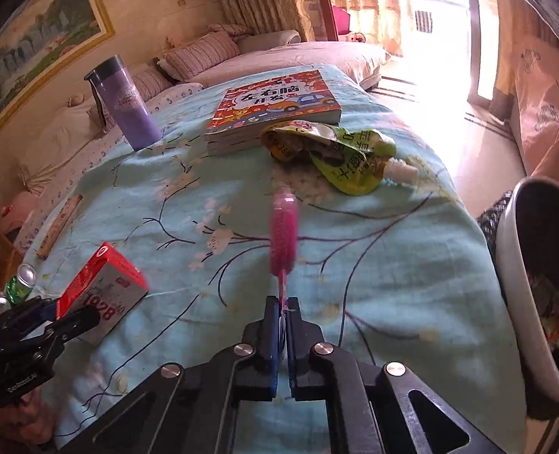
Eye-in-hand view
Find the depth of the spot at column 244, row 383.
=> Approximately 0.064m.
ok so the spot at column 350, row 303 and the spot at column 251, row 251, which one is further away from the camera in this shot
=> The spot at column 251, row 251 is further.
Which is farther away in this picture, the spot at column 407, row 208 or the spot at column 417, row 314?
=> The spot at column 407, row 208 is the farther one.
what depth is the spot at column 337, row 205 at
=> 0.177m or so.
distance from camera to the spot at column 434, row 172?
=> Approximately 0.166m.
